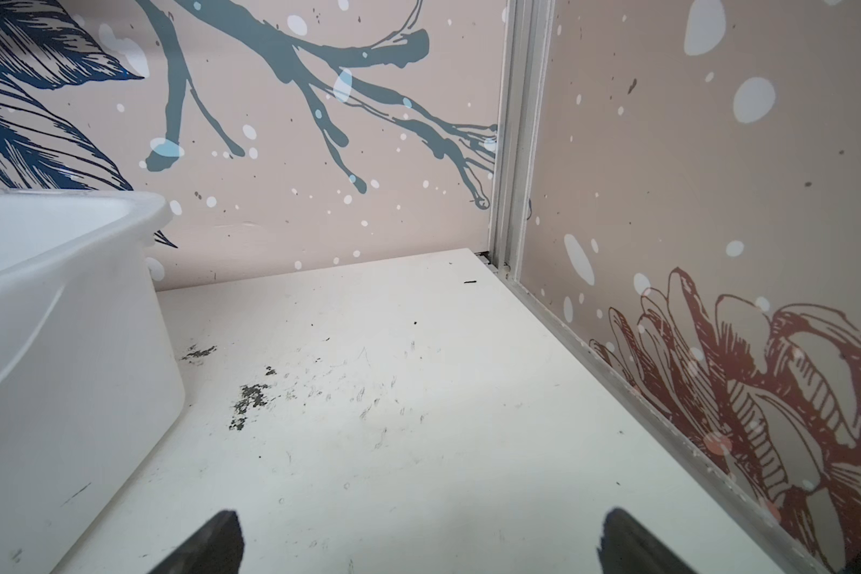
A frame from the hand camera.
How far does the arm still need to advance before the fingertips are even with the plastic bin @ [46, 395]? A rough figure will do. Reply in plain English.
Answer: For the fingertips to be even with the plastic bin, the arm must advance 7 centimetres.
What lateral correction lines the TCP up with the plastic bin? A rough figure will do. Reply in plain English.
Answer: Measured sideways from the fingers, the position of the plastic bin is 17 centimetres to the left.
